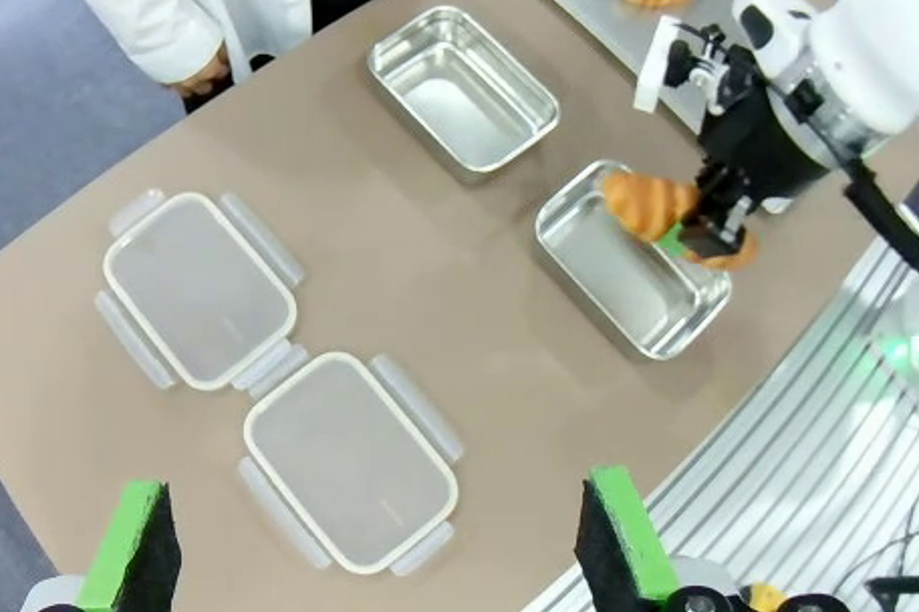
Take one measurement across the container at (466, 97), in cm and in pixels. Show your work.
True size ≈ 18.1 cm
Edge pixels: (399, 31), (520, 152)
Apparent size = √((520 - 399)² + (152 - 31)²) = 171 px
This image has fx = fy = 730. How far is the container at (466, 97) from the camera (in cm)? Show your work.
Distance = focal length × true size / apparent size = 730 × 18.1 / 171 = 77.3 cm
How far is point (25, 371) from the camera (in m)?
0.666
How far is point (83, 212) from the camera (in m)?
0.718
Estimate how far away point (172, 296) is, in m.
0.687
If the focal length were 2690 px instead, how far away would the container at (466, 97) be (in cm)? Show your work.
Distance = focal length × true size / apparent size = 2690 × 18.1 / 171 = 284.7 cm
